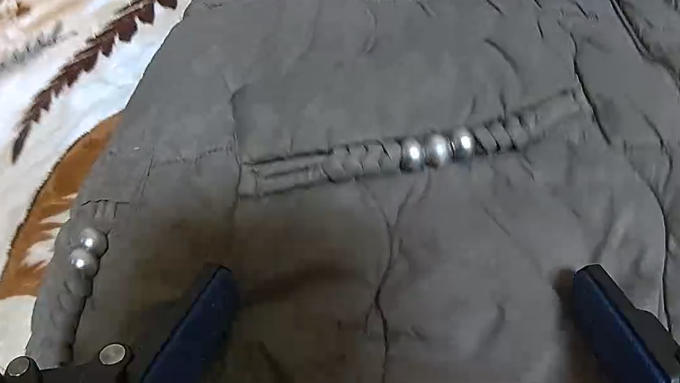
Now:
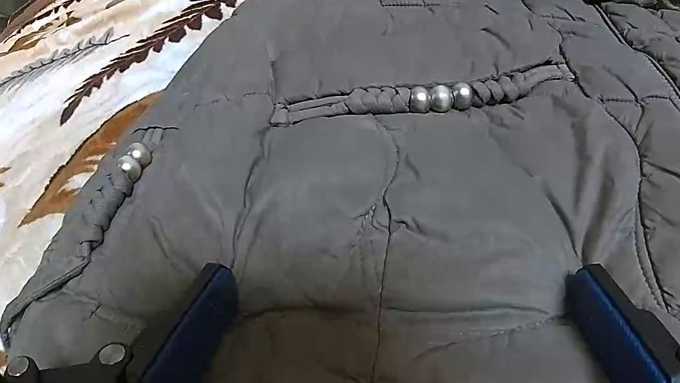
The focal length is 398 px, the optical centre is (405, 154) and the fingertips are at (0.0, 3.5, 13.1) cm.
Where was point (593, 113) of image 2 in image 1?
[615, 166]
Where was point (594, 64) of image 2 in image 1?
[615, 94]
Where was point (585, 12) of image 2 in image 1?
[598, 4]
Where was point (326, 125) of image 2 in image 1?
[303, 198]
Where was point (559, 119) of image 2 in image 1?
[575, 176]
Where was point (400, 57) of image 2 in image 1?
[387, 91]
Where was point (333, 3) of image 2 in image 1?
[303, 0]
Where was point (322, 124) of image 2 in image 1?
[298, 197]
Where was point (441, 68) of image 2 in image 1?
[436, 106]
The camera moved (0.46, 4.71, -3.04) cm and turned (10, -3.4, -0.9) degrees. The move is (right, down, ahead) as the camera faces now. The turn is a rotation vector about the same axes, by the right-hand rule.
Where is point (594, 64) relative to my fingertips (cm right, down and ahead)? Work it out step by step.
Match in image 1: (615, 94)
Lens distortion: noticeable, but triangulation still works here
With the camera's turn undone = (615, 94) rotated by (-10, 3.4, 0.9) degrees = (644, 167)
Disparity in y = 167 - 64 = 103 px
Pixels from centre = 167 - 154 = 13 px
Depth = (focal length * move down - pixels from centre * move ahead) / disparity = (398 * 4.71 - 13 * (-3.04)) / 103 = (1874.58 - (-39.52)) / 103 = 1914.1 / 103 = 18.6 cm
Right of the camera: about 9.8 cm
Down from the camera: about -4.6 cm
Offset = (right, down, depth) - fingertips = (9.8, -4.6, 18.6) - (0.0, 3.5, 13.1) = (9.8, -8.1, 5.5) cm
Is that point where the fingertips would close? no
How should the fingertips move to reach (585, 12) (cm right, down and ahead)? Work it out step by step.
Match in image 1: (598, 4)
Lens distortion: noticeable, but triangulation still works here
With the camera's turn undone = (598, 4) rotated by (-10, 3.4, 0.9) degrees = (620, 79)
Disparity in y = 79 - 12 = 67 px
Pixels from centre = 79 - 154 = -75 px
Depth = (focal length * move down - pixels from centre * move ahead) / disparity = (398 * 4.71 - (-75) * (-3.04)) / 67 = (1874.58 - 228) / 67 = 1646.58 / 67 = 24.6 cm
Right of the camera: about 12.7 cm
Down from the camera: about -9.9 cm
Offset = (right, down, depth) - fingertips = (12.7, -9.9, 24.6) - (0.0, 3.5, 13.1) = (12.7, -13.4, 11.5) cm
Is that point where the fingertips would close? no
